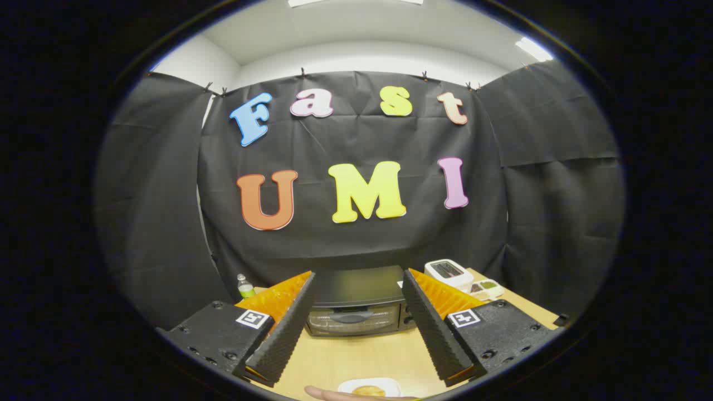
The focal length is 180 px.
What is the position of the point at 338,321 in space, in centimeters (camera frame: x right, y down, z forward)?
(-5.2, 30.8, 35.1)

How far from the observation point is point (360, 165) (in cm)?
84.3

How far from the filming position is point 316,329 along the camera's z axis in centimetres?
39.5

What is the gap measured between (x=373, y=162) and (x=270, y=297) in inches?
32.62

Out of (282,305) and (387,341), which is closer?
(282,305)

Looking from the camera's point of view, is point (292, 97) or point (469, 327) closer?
point (469, 327)

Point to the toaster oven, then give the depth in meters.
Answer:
(356, 304), 0.386 meters

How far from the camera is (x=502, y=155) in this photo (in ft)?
2.908

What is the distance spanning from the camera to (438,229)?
2.750ft

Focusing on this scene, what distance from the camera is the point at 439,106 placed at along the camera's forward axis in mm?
906

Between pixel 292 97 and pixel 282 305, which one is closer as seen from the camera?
pixel 282 305

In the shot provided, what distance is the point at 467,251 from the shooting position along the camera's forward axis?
34.59 inches

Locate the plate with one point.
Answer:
(370, 385)

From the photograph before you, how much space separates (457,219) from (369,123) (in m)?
0.739

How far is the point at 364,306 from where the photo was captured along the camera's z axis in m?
0.379

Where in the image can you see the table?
(356,356)

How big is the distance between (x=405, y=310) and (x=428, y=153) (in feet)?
2.744

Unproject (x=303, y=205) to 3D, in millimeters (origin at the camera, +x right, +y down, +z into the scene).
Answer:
(-254, -11, 784)

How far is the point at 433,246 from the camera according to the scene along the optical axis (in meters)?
0.841

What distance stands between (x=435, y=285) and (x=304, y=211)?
73.8 cm
